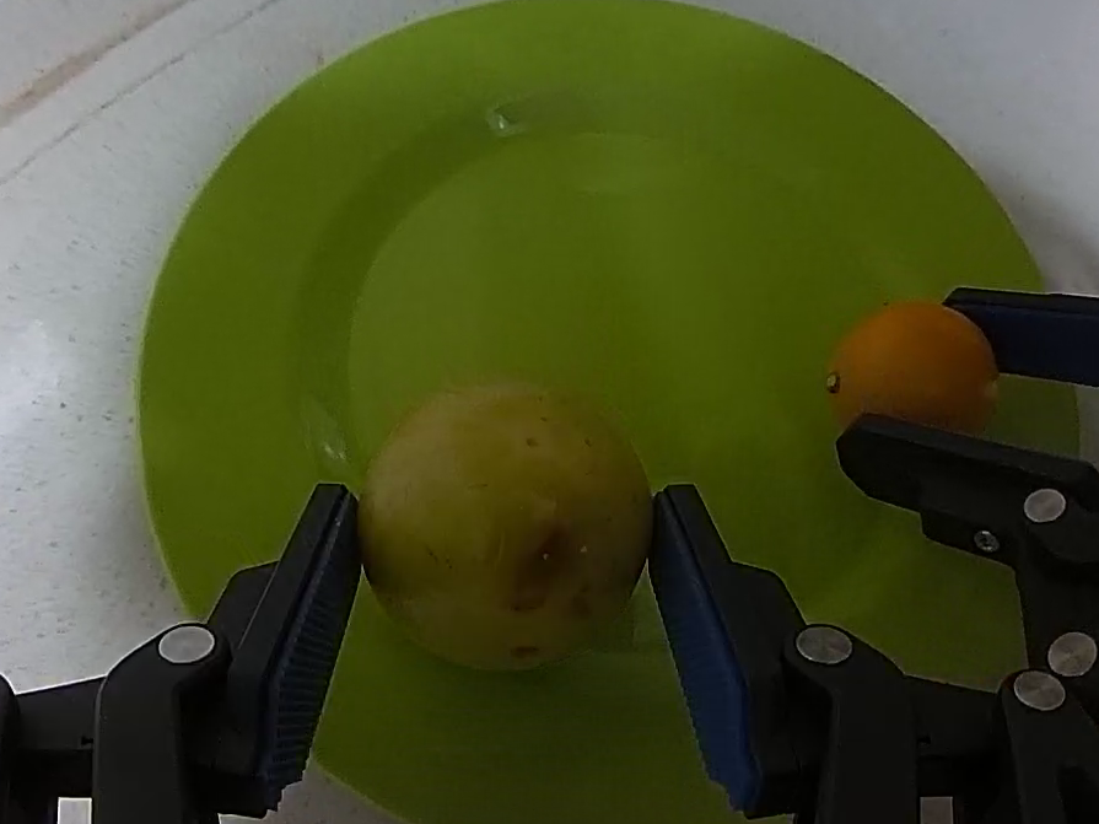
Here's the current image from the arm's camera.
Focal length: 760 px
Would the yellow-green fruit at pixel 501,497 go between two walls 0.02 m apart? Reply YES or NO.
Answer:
NO
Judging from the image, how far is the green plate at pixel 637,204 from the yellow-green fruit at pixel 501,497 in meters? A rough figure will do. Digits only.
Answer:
0.11
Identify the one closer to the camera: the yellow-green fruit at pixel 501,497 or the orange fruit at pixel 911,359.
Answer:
yellow-green fruit
